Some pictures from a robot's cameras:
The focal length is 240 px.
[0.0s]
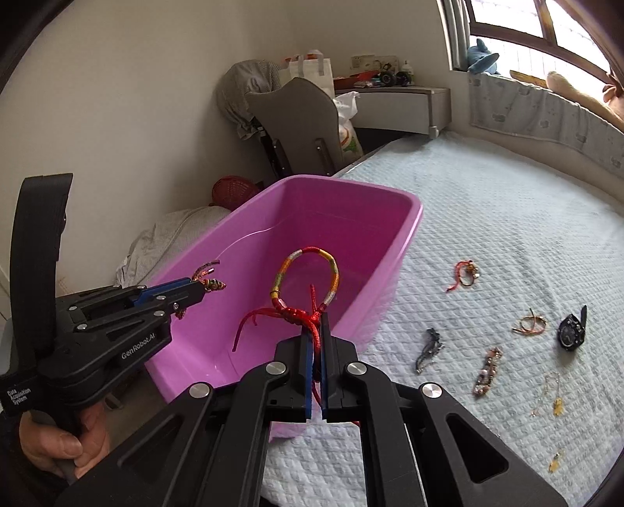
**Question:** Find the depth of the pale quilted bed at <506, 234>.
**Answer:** 441 mm

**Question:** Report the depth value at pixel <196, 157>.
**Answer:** 1087 mm

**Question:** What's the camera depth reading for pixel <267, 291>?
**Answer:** 439 mm

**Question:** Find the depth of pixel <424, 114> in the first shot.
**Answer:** 754 mm

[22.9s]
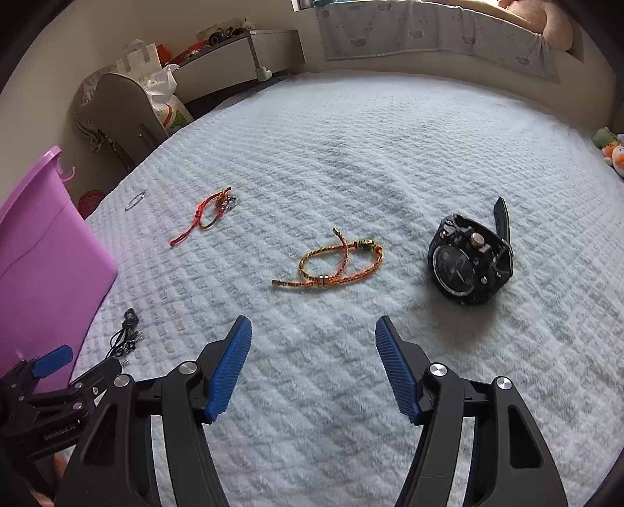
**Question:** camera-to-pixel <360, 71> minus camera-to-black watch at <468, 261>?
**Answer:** 634 mm

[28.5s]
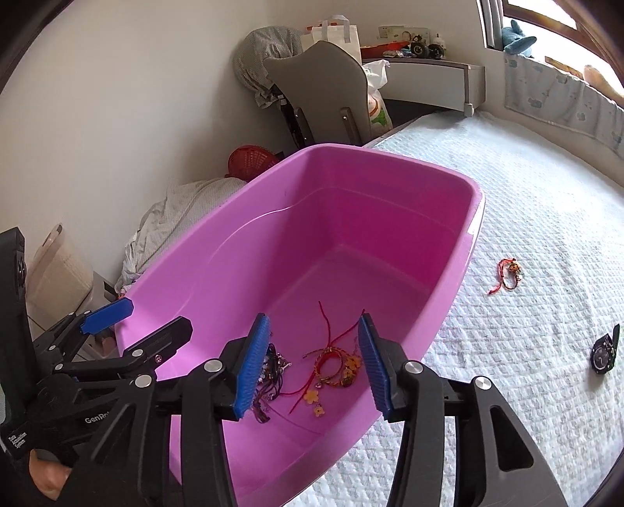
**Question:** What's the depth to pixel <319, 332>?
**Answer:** 333 mm

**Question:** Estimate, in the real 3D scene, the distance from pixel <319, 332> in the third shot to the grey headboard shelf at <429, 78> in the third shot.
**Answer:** 966 mm

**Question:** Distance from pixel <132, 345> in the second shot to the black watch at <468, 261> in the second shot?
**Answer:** 282 mm

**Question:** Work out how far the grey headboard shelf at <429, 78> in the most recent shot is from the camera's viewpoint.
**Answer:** 625 mm

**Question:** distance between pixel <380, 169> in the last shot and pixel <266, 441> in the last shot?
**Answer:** 376 mm

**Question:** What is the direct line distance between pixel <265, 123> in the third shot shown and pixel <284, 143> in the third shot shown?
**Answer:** 183 mm

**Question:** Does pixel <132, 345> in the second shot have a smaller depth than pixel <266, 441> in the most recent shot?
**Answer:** Yep

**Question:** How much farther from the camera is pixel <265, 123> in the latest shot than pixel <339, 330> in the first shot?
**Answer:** 990 mm

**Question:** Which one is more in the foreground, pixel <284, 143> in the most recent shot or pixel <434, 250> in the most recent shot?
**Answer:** Pixel <434, 250> in the most recent shot

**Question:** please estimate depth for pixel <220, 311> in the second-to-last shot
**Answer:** 179 mm

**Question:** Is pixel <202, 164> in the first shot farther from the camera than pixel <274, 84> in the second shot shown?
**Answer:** Yep

